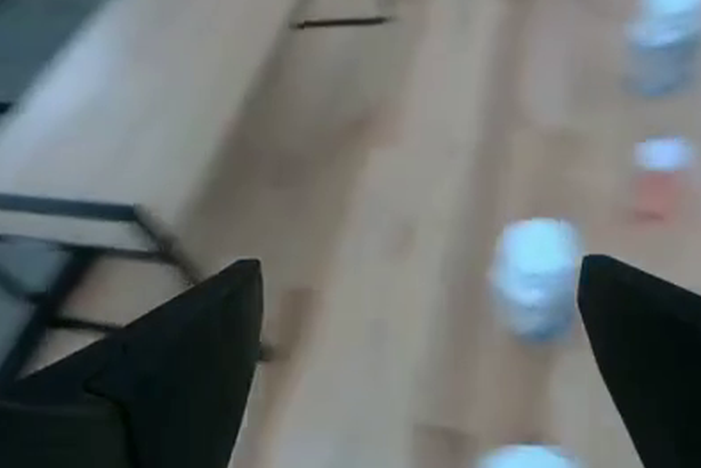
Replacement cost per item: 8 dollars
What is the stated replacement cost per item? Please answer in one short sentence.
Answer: The stated replacement cost is 8 dollars per item.
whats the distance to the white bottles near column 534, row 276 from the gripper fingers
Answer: 236 mm
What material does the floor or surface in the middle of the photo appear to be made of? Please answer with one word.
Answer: Wood
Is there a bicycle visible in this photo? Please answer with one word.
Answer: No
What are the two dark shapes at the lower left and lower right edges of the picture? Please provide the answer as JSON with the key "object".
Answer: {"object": "gripper fingers"}
